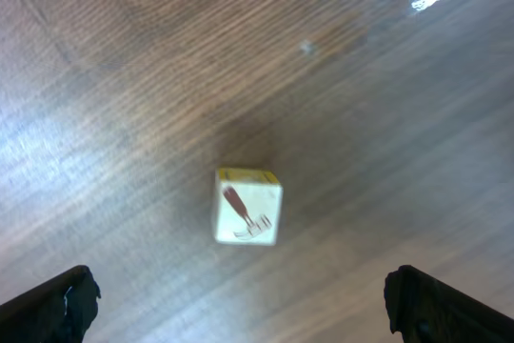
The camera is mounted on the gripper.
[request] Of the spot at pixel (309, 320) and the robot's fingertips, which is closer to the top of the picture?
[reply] the robot's fingertips
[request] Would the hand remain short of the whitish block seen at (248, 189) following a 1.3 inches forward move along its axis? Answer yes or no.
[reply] yes
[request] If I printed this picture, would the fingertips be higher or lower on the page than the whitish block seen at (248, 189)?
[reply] lower
